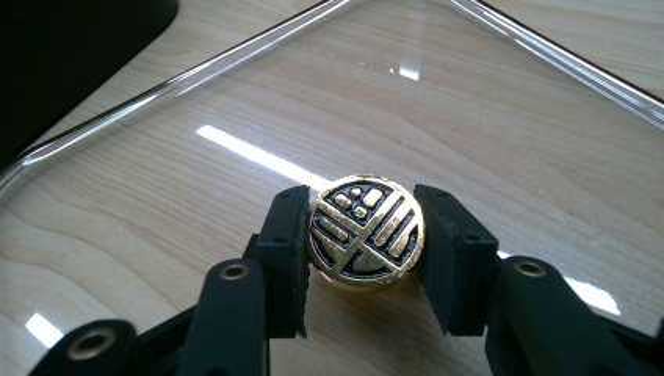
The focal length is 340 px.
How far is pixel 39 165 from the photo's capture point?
0.16 m

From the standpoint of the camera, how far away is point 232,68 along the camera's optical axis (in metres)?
0.18

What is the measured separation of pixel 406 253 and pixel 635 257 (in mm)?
86

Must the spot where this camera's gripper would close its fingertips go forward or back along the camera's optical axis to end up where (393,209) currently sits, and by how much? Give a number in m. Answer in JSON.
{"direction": "back", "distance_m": 0.030}

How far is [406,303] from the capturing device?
10.9 cm

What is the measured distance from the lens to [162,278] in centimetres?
12.2

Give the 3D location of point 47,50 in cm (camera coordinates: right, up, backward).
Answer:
(-13.1, 6.3, -15.6)

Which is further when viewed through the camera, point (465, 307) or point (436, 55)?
point (436, 55)

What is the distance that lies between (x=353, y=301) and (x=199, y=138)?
0.329 feet

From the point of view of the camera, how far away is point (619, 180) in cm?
12.3

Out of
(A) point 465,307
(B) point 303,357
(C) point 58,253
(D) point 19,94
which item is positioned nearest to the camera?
(A) point 465,307

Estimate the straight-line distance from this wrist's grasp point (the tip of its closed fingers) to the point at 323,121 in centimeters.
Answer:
5.5

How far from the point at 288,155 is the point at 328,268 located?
0.08 meters

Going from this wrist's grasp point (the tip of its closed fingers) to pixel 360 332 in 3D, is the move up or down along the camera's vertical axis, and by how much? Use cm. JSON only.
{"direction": "down", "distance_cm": 3.9}

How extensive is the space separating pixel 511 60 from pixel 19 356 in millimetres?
227

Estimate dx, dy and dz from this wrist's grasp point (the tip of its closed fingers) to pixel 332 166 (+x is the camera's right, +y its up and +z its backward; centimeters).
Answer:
(-0.8, 1.5, -2.7)

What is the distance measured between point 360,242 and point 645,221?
0.10 m

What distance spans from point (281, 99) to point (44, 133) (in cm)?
12.0

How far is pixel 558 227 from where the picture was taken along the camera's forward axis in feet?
0.38

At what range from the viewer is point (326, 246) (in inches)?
3.16

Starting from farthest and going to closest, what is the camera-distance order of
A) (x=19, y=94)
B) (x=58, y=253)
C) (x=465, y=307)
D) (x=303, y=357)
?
(x=19, y=94) → (x=58, y=253) → (x=303, y=357) → (x=465, y=307)

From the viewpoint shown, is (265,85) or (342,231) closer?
(342,231)

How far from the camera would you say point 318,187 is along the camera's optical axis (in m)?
0.14

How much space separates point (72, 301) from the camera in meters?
0.12

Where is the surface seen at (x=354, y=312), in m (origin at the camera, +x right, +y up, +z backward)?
(0.007, -0.040, -0.109)

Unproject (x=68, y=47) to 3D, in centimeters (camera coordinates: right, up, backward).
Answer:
(-12.7, 6.7, -16.2)

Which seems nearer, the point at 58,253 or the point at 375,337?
the point at 375,337
